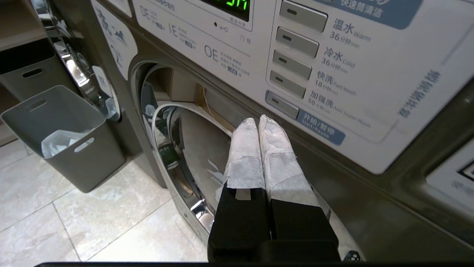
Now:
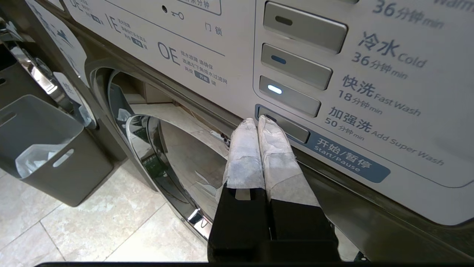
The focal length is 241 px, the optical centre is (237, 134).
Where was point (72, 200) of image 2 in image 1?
[84, 186]
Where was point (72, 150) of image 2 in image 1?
[93, 139]
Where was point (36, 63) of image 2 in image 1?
[75, 58]
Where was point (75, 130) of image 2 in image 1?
[97, 121]
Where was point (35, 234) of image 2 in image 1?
[46, 214]
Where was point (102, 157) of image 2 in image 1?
[117, 150]
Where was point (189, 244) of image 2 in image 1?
[188, 241]
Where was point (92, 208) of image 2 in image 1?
[101, 196]
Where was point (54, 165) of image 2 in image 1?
[75, 150]
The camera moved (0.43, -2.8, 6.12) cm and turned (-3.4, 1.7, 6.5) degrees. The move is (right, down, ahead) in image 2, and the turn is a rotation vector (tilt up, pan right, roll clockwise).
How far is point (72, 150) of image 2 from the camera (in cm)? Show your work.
Match in image 1: (93, 139)
Lens distortion: small
With the camera's turn undone = (93, 139) rotated by (3.4, -1.7, -6.5) degrees = (84, 142)
Disparity in x = 84 - 72 = 12 px
Pixels from centre = 84 - 237 = -153 px
Depth = (focal length * move right - pixels from centre * move ahead) / disparity = (241 * 0.43 - (-153) * 6.12) / 12 = (103.63 - (-936.36)) / 12 = 1039.99 / 12 = 86.7 cm
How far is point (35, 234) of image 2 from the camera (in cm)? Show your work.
Match in image 1: (46, 214)
Lens distortion: small
With the camera's turn undone = (46, 214) rotated by (3.4, -1.7, -6.5) degrees = (48, 222)
Disparity in x = 48 - 35 = 13 px
Pixels from centre = 48 - 237 = -189 px
Depth = (focal length * move right - pixels from centre * move ahead) / disparity = (241 * 0.43 - (-189) * 6.12) / 13 = (103.63 - (-1156.68)) / 13 = 1260.31 / 13 = 96.9 cm
